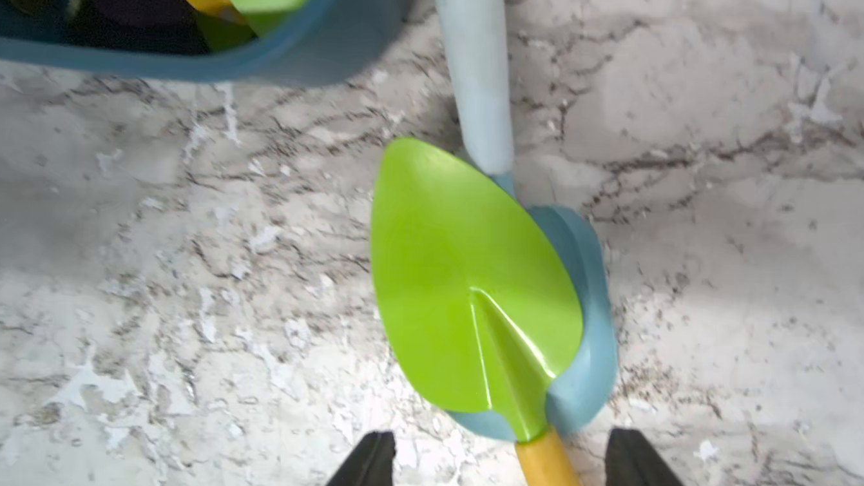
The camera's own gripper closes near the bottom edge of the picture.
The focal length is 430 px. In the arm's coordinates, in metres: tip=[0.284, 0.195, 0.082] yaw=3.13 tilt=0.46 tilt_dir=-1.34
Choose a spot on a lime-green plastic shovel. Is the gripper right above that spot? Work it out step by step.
Lime-green plastic shovel: pixel (480, 307)
Where the gripper would land: (512, 356)
Offset right in the image ~ -0.011 m
Offset up in the image ~ 0.017 m
Image right, in the arm's axes = (cos(yaw), sin(yaw)) = (cos(3.13), sin(3.13)) = (-1.000, 0.012)
Image up, in the arm's axes = (-sin(yaw), cos(yaw)) = (-0.012, -1.000)
Move = offset right * image right + offset up * image up = -0.011 * (-1.000, 0.012) + 0.017 * (-0.012, -1.000) = (0.011, -0.017) m
Goal = tip + move = (0.284, 0.195) + (0.011, -0.017) = (0.295, 0.178) m
Length of the move = sqrt(0.011**2 + (-0.017)**2) = 0.02025 m
Lined up (within 0.02 m)? 0.02025 >= 0.02, so no
